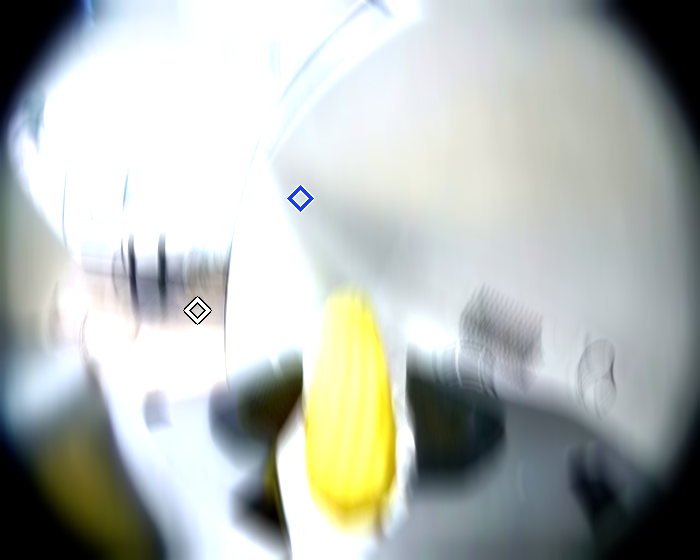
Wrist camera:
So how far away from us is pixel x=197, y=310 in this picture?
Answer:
1.38 m.
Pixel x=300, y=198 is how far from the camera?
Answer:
0.14 m.
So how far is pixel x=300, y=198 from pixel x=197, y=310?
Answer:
2.05 m.
